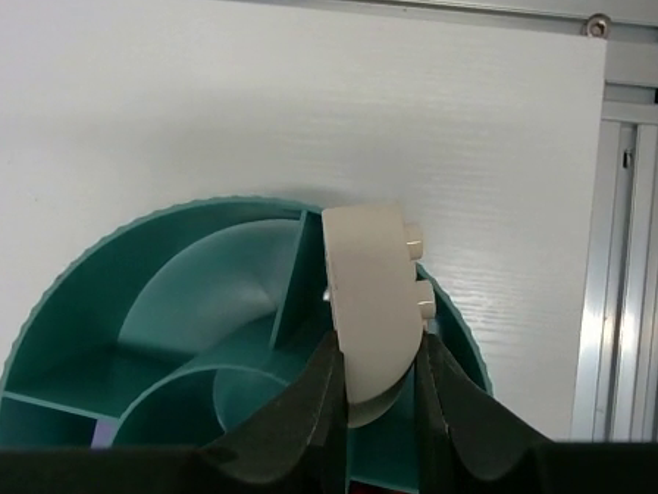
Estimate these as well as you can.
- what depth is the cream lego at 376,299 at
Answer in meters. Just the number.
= 0.132
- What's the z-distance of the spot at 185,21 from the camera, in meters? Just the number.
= 0.267
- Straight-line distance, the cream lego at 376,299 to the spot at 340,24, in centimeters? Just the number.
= 17.1
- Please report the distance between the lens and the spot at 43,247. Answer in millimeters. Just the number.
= 273
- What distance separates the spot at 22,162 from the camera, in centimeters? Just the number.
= 27.4
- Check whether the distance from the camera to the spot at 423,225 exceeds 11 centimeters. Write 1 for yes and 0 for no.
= 1
